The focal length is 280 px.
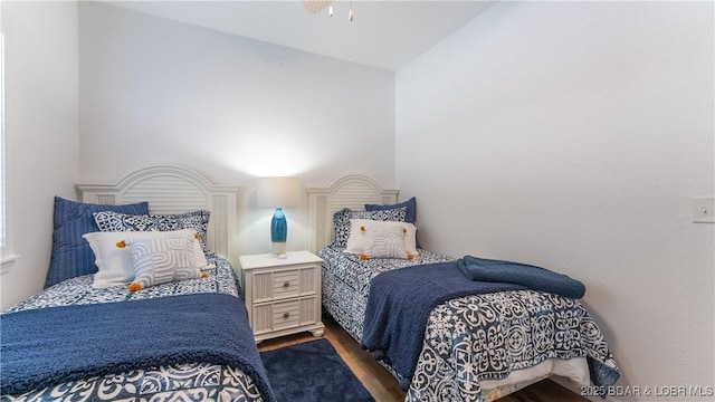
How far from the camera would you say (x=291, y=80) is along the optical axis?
2725 millimetres

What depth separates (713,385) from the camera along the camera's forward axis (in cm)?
124

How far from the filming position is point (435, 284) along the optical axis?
1.54m

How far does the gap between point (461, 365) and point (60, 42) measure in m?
2.93

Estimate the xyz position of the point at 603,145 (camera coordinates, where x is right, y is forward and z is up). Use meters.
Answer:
(1.37, 1.58, 0.31)

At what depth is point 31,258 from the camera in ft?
5.03

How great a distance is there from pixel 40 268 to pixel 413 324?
6.86ft

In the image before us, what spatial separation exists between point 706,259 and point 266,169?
2809mm

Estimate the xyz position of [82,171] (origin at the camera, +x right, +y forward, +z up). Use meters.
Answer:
(-1.99, 2.05, 0.21)

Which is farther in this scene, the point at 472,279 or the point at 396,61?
the point at 396,61

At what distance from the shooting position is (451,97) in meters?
2.55

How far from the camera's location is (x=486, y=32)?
7.32 ft

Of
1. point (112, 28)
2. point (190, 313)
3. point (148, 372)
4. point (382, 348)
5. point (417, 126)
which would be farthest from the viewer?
point (417, 126)

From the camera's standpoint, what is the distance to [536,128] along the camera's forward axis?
1905 mm

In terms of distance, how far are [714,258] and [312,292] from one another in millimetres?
2251

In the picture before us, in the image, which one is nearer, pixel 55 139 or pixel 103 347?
pixel 103 347

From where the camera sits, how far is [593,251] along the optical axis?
162 centimetres

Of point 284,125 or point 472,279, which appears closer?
point 472,279

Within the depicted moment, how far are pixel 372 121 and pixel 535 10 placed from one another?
5.46ft

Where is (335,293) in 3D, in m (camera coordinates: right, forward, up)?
(-0.18, 2.33, -0.75)

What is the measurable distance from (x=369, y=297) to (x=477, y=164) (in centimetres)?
138

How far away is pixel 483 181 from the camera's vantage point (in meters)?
2.27

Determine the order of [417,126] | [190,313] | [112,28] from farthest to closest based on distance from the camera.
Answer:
[417,126] > [112,28] > [190,313]
